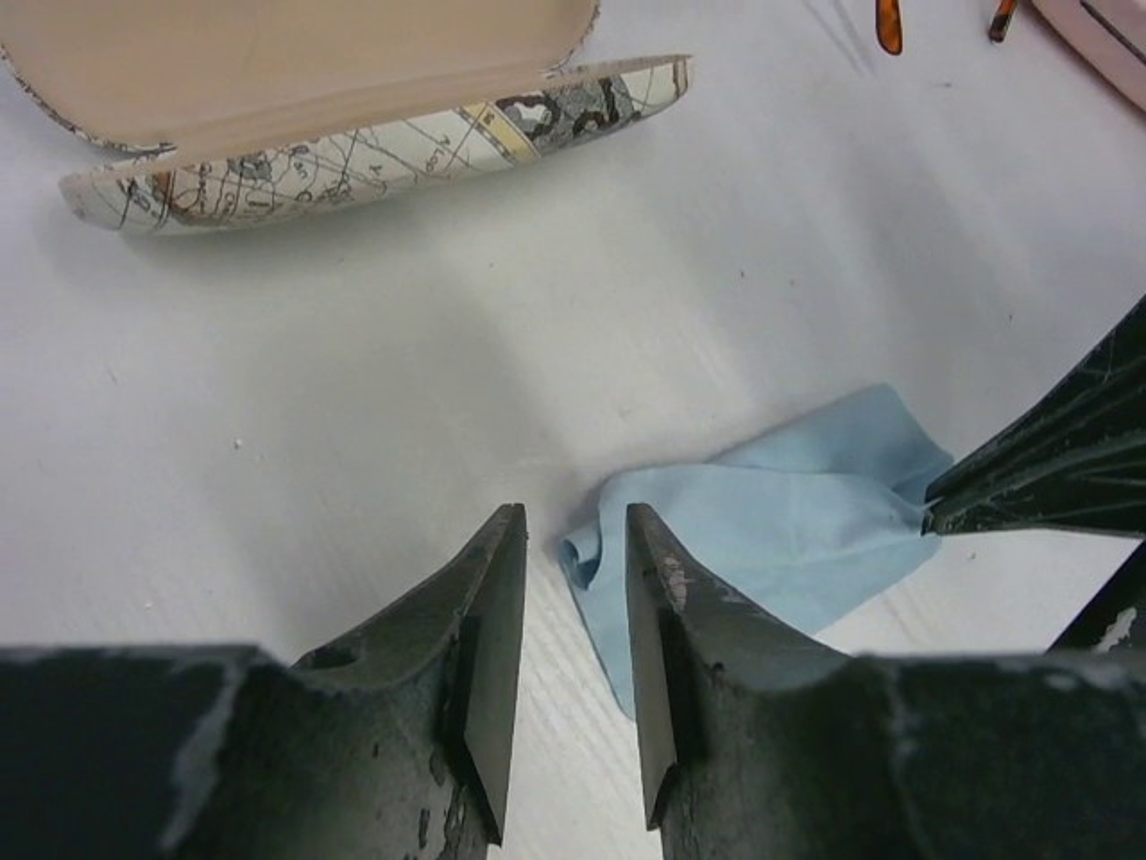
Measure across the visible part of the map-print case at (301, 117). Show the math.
True span ≈ 14.2 cm
Edges: (52, 117), (647, 117)
Apparent span = 647 − 52 = 595 px
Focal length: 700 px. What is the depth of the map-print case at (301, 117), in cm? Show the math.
Depth = focal length × true span ÷ apparent span = 700 × 14.2 ÷ 595 = 16.7 cm
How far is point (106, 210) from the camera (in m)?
0.131
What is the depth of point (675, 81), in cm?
18.1
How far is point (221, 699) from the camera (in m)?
0.032
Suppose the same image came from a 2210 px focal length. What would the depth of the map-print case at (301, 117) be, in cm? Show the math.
Depth = focal length × true span ÷ apparent span = 2210 × 14.2 ÷ 595 = 52.7 cm
